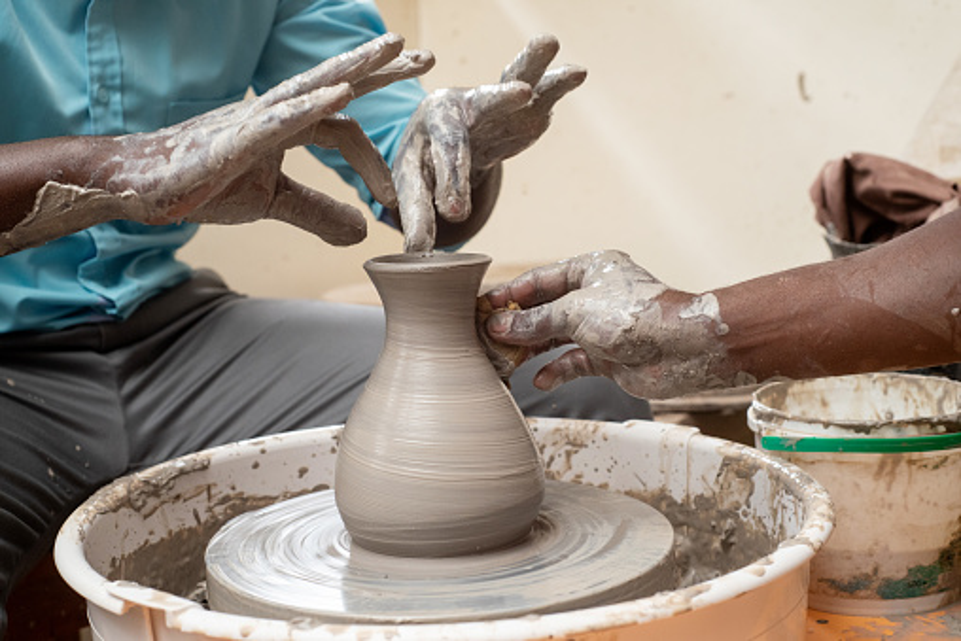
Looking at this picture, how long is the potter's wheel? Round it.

30 cm.

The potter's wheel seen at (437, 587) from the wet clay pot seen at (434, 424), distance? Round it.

11 cm.

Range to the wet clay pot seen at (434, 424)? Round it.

106 cm.

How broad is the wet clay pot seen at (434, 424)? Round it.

12 cm.

